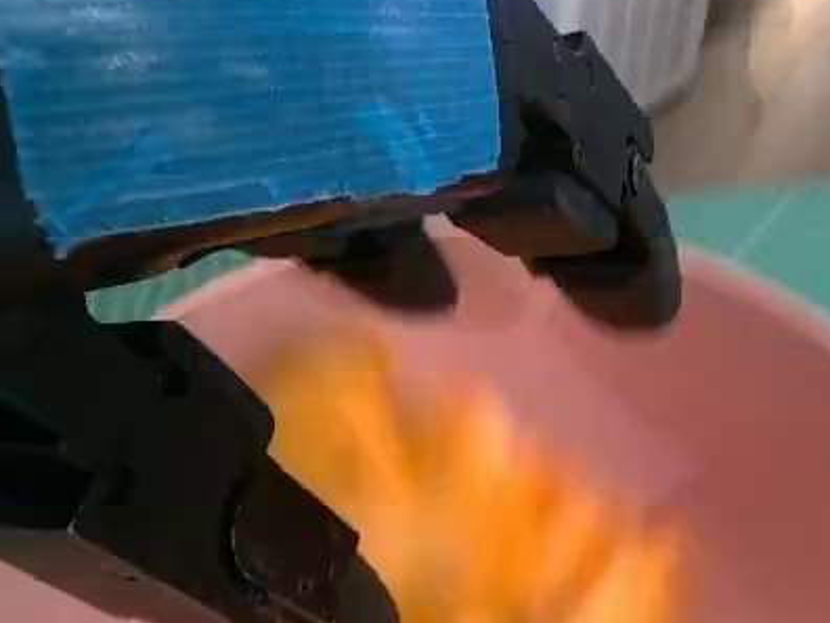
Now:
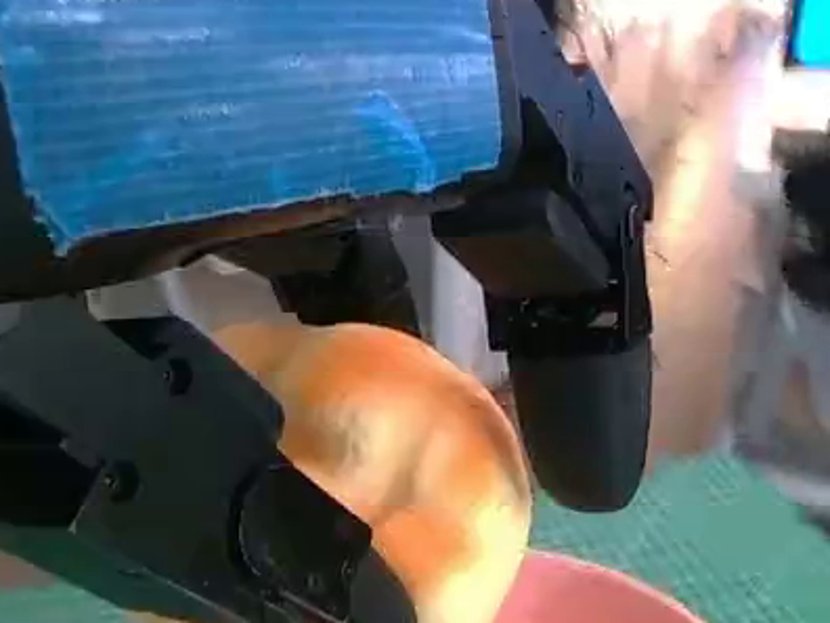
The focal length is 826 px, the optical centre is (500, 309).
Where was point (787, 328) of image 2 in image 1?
out of view
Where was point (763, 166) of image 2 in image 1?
out of view
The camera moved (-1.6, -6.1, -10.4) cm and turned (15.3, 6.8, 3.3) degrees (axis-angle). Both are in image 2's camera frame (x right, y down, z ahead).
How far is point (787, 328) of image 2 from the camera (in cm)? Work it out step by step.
Match in image 1: out of view, so can't triangulate
Estimated depth ≈ 116.1 cm
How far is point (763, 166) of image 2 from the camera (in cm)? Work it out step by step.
Match in image 1: out of view, so can't triangulate
Estimated depth ≈ 110.4 cm
